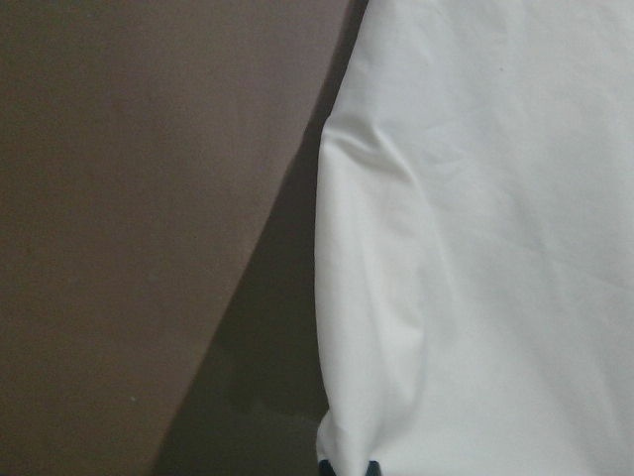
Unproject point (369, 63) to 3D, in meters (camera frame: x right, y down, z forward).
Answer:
(0.024, -0.080, 0.209)

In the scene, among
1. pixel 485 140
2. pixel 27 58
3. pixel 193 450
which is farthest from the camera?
pixel 485 140

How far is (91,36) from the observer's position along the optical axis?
0.186 meters

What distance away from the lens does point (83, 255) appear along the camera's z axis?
18.8 centimetres

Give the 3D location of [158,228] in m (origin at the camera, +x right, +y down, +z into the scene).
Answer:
(-0.067, -0.005, 0.194)

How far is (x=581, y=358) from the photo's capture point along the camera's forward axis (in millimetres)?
241

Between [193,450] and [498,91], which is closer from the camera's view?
[193,450]

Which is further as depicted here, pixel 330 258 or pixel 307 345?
pixel 307 345

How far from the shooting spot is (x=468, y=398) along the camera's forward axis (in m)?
0.221

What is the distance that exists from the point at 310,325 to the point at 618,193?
17.4cm

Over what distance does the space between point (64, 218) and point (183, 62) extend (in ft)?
0.265

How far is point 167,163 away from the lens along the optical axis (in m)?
0.194

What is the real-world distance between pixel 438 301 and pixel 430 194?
0.050 metres

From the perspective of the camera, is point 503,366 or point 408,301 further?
point 503,366

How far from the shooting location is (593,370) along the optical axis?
243 mm

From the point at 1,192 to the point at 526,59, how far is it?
0.797ft

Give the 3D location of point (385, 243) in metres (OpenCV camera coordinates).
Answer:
(0.030, 0.001, 0.203)

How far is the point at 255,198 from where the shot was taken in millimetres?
203

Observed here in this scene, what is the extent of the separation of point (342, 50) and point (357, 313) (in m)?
0.119

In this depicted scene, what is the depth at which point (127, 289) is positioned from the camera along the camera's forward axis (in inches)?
7.58

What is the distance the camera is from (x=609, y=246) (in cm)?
24.0

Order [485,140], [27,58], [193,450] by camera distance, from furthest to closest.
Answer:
[485,140] > [193,450] > [27,58]

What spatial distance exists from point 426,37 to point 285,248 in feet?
0.389
